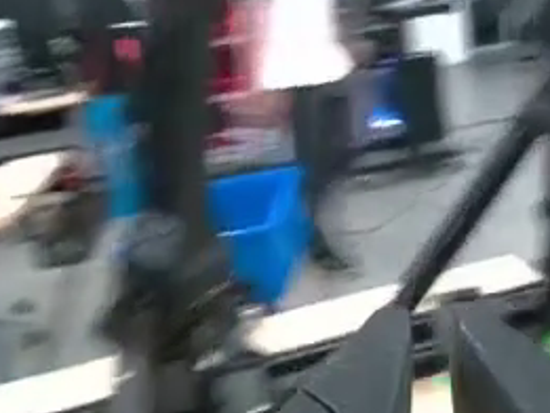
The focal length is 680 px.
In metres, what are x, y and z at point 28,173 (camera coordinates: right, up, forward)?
(-0.666, 0.088, 1.988)

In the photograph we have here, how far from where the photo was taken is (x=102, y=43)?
3909mm

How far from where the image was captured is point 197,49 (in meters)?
0.442

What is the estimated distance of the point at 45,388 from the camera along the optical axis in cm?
64.0

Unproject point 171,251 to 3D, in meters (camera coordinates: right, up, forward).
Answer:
(-0.069, -0.032, 0.485)

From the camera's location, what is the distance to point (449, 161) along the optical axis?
370.0 cm

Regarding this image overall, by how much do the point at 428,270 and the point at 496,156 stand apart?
0.104 m

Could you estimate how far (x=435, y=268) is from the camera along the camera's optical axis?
20.69 inches

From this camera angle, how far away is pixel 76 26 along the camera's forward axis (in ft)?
12.800

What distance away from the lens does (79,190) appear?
2.227m

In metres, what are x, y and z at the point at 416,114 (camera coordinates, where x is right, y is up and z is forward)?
(0.780, 0.501, 3.681)

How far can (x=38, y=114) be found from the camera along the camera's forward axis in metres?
3.621

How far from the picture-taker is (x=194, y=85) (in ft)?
1.484
